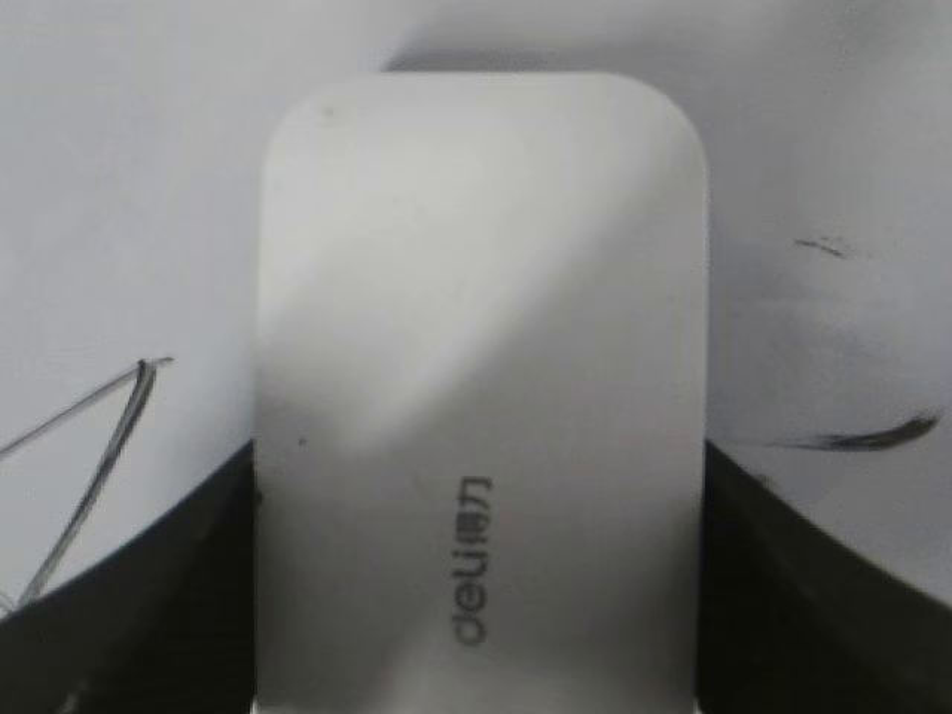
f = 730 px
Prompt: Estimate the sideways and vertical offset of the eraser at pixel (476,403) from the gripper's line of sight.
Response: 0.0 centimetres to the right and 2.4 centimetres up, roughly.

Prompt: Is the point at pixel (118,444) less than 12 centimetres away from the gripper tips or not? (Y/N)
Response: Y.

